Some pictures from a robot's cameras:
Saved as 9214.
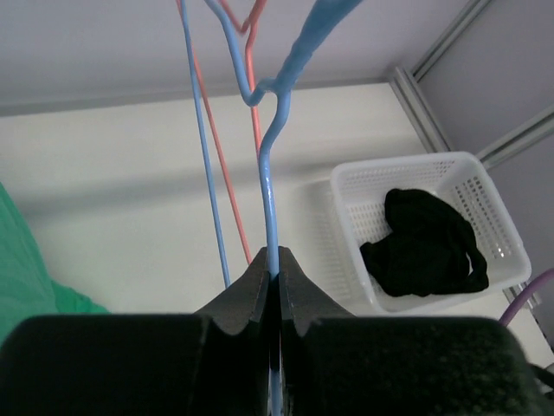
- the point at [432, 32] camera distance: 77.0 cm
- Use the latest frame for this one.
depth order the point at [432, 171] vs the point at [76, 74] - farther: the point at [432, 171]
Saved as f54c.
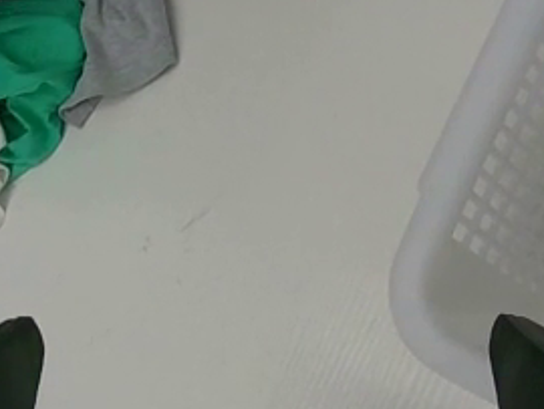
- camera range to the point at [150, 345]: 48.9 cm
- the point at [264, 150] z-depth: 49.5 cm
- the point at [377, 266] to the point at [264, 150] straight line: 11.3 cm
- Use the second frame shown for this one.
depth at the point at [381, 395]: 40.4 cm
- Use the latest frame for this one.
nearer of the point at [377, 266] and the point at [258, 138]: the point at [377, 266]
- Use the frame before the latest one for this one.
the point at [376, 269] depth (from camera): 58.9 cm
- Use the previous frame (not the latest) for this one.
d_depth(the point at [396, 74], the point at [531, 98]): 17.7 cm
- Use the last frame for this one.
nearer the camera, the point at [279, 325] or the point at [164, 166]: the point at [279, 325]
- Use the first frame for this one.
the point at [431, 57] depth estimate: 83.6 cm
